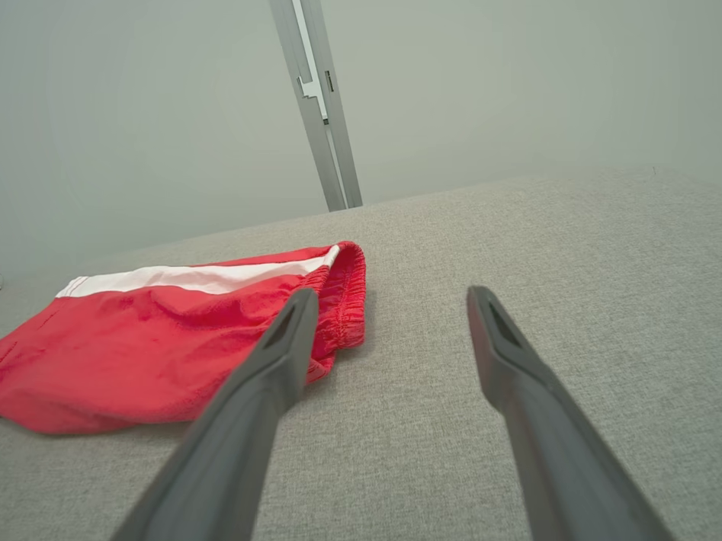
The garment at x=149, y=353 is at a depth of 10.7 inches.
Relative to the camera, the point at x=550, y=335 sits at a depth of 9.3 inches.
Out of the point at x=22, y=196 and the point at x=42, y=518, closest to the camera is the point at x=42, y=518.
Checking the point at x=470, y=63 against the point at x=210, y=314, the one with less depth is the point at x=210, y=314.
